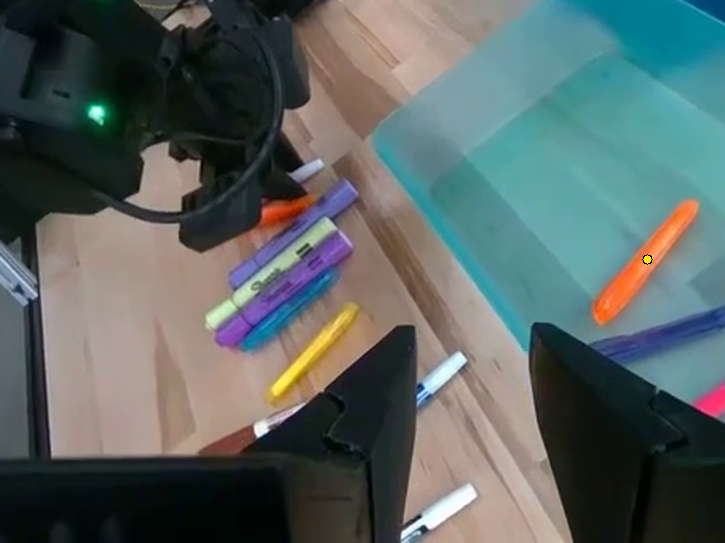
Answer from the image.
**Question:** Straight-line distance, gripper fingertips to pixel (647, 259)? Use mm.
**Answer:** 208 mm

